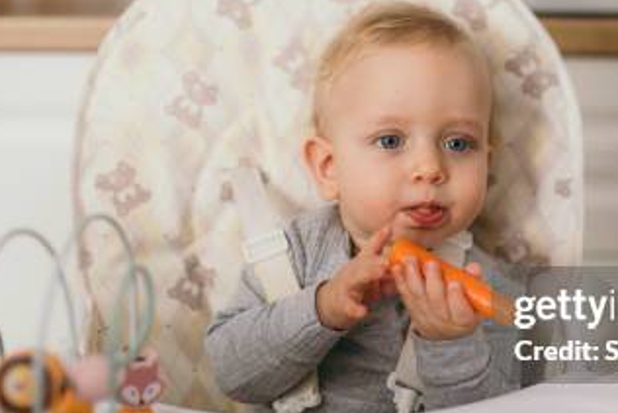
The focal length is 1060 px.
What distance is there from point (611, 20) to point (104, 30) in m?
0.64

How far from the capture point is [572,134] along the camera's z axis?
101cm

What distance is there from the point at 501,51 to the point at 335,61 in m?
0.17

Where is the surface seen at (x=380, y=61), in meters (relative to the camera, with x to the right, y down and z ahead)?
(0.06, -0.13, 0.95)

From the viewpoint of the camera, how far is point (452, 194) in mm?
948

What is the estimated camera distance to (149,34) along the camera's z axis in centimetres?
102

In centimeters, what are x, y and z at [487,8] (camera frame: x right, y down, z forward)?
(18, -19, 103)

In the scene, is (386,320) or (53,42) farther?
(53,42)

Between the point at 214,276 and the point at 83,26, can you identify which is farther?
the point at 83,26

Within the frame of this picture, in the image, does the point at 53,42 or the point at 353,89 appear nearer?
the point at 353,89

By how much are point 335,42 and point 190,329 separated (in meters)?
0.31

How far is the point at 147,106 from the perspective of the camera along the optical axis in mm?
1022

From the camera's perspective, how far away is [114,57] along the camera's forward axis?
1.02 metres

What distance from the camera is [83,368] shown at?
61 centimetres

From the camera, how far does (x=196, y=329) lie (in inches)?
41.1

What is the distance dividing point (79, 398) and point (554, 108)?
59 centimetres

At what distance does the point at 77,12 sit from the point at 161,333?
1.76 feet

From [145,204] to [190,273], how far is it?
81mm

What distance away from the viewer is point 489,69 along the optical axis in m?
1.03

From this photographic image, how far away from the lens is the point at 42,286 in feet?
4.96

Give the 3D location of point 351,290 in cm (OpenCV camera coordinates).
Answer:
(4, 7, 89)
